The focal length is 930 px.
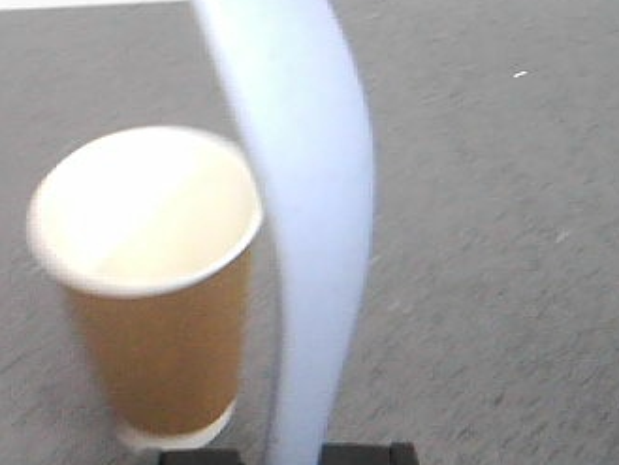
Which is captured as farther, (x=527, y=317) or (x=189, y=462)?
(x=527, y=317)

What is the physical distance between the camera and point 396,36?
0.676 metres

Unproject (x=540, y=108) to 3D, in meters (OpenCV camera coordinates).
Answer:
(0.151, -0.081, 0.619)

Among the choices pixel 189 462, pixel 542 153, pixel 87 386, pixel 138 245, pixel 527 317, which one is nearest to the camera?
pixel 189 462

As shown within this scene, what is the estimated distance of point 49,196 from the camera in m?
0.363

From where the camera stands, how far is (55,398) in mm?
445

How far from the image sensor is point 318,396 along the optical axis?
9.6cm

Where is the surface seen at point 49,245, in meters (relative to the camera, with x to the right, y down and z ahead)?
(-0.097, 0.005, 0.343)

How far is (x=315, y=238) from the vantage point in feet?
0.295

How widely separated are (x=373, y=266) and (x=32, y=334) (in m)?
0.185

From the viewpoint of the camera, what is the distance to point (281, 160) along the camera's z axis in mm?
87

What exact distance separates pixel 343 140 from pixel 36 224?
0.905ft

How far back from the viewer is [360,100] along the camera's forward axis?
3.80 inches

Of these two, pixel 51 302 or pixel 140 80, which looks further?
pixel 140 80

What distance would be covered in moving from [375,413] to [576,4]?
15.95 inches

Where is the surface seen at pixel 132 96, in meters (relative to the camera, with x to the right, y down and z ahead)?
(-0.118, -0.090, 0.622)

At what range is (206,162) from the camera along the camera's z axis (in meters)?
0.386

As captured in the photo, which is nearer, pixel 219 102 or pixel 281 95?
pixel 281 95

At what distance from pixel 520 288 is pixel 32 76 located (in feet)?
1.175

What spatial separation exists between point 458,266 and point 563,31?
0.836 feet

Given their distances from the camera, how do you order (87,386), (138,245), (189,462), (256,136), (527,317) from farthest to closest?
(527,317)
(87,386)
(138,245)
(189,462)
(256,136)

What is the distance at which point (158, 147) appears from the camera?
15.27 inches
